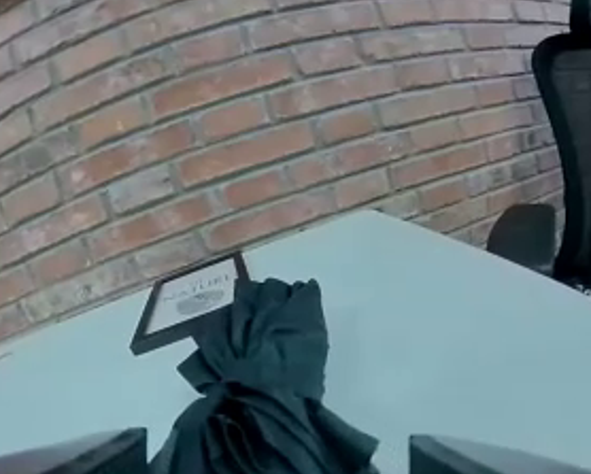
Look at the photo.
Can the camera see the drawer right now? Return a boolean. false
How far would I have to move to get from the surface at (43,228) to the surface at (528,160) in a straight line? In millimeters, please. around 985 mm
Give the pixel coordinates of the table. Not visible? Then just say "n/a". (509,358)
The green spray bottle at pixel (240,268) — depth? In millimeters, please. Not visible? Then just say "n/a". n/a
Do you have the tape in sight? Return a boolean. false
